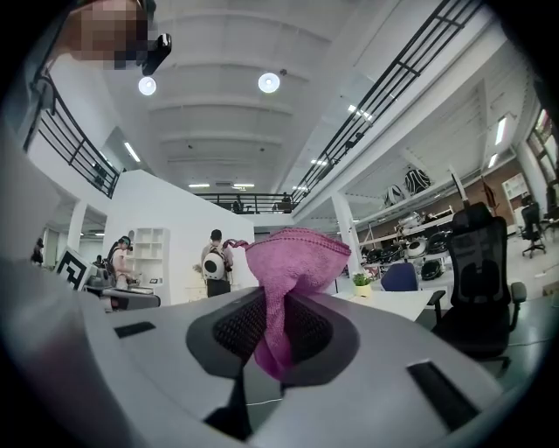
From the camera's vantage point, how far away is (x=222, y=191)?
803.3 centimetres

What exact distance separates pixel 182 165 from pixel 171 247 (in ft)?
18.479

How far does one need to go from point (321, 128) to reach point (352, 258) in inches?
206.52

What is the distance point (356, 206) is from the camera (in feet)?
12.850

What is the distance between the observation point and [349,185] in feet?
8.395

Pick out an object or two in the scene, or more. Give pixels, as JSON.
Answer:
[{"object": "pink cloth", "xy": [285, 262]}]

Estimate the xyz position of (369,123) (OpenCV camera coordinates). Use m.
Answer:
(1.727, -1.849, 1.849)

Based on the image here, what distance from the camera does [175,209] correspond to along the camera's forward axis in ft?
8.212

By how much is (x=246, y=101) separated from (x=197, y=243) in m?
4.950

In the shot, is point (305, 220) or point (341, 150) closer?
point (341, 150)

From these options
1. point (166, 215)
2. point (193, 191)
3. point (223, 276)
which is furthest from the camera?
point (193, 191)

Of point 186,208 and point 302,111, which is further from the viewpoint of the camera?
point 302,111

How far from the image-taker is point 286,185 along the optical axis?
8336mm

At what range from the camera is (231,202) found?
5022 millimetres

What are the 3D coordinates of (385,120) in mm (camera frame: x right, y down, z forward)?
(1607, -1520, 1349)

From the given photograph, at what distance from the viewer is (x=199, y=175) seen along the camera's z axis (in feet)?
21.782

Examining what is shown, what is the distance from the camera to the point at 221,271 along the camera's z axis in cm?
176.4

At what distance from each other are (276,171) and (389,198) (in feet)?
19.727
